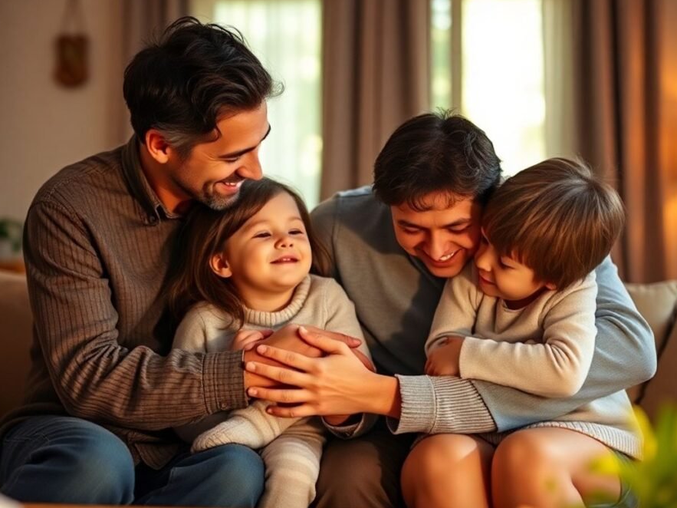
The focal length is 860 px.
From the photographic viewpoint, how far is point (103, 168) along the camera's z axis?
182 cm

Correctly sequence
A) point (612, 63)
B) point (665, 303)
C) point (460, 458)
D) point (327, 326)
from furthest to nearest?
point (612, 63)
point (665, 303)
point (327, 326)
point (460, 458)

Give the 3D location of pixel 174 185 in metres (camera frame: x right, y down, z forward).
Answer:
(-0.35, -0.15, 1.83)

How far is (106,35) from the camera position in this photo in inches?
200

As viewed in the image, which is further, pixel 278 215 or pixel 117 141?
pixel 117 141

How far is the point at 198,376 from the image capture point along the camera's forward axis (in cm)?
160

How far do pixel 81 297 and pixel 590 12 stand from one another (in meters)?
3.77

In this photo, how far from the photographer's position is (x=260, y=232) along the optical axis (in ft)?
5.94

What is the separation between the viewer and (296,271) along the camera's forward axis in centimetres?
179

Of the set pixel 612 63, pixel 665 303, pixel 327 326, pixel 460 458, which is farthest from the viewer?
pixel 612 63

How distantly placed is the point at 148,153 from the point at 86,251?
0.85 feet

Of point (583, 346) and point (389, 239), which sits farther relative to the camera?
point (389, 239)

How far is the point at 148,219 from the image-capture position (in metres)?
1.81

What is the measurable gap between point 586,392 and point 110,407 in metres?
0.91

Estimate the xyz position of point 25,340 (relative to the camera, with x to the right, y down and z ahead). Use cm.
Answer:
(-79, 22, 216)

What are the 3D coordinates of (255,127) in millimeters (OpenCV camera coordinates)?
(-172, -262, 1782)

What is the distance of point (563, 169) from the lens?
5.59 ft

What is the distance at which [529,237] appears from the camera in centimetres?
160

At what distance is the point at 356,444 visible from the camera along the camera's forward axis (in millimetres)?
1748

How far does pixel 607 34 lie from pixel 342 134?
1.52 m

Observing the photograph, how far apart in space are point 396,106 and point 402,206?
3106 millimetres

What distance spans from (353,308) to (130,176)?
0.56 m

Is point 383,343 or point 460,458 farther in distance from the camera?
point 383,343
